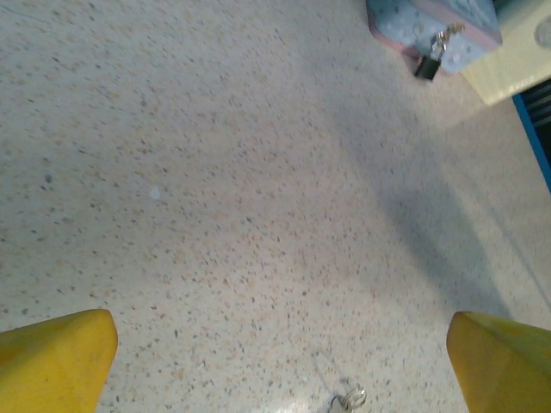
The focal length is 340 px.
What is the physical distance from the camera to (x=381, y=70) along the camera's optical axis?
0.42 m

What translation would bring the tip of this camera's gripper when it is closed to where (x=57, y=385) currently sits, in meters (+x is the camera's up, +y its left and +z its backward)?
(-0.005, 0.048, 0.022)

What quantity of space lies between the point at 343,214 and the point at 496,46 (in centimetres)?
34.7

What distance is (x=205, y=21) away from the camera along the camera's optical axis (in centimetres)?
29.9

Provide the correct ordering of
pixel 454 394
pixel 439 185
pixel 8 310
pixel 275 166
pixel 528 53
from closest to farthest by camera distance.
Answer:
1. pixel 8 310
2. pixel 275 166
3. pixel 454 394
4. pixel 439 185
5. pixel 528 53

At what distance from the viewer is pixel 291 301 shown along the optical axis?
263 millimetres

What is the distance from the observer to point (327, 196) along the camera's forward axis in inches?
12.30

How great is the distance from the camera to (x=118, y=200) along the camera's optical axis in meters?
0.22

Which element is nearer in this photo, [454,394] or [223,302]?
[223,302]

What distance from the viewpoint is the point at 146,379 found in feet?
0.66

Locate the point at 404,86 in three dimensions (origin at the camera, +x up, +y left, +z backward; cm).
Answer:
(15.5, -16.7, -43.3)

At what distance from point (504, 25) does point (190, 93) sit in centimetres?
45.2

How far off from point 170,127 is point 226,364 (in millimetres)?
175

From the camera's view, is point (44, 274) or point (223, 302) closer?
point (44, 274)

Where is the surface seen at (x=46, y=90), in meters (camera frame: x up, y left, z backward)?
(0.076, 0.150, -0.217)

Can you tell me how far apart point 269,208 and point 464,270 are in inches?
10.17

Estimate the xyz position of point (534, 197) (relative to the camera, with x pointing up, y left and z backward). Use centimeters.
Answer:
(1.4, -41.5, -53.1)

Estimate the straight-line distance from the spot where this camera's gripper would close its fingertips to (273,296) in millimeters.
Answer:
167

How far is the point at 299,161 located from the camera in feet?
1.01

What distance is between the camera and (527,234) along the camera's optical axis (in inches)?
19.11

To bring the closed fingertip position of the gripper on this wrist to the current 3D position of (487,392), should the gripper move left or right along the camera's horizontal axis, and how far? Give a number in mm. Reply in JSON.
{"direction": "right", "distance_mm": 48}

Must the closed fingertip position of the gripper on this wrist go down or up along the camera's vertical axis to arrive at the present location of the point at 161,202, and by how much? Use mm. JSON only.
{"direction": "up", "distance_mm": 37}

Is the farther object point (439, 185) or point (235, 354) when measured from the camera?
point (439, 185)

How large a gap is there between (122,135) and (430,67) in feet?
1.30

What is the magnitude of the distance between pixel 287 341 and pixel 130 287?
11.9 centimetres

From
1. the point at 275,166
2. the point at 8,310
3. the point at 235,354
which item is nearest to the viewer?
the point at 8,310

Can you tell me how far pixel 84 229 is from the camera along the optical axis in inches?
8.10
